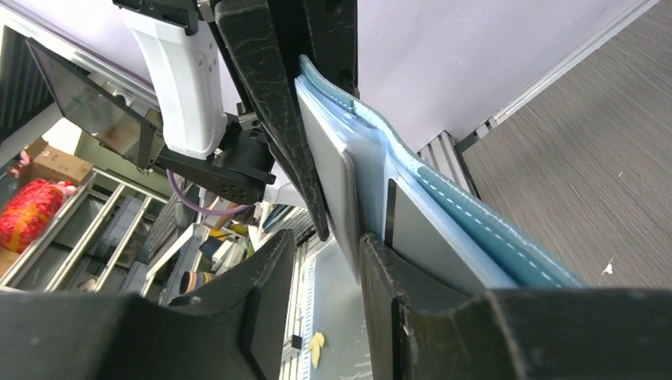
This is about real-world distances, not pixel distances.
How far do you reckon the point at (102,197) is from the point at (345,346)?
Around 161.7 in.
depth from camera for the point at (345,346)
It's roughly 26.5 in from the lens.
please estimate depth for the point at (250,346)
About 2.6 in from the camera.
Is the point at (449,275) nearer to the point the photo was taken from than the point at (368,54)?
yes
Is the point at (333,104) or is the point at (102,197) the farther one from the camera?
The point at (102,197), by depth.
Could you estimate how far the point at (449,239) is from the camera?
I'd estimate 3.5 in.
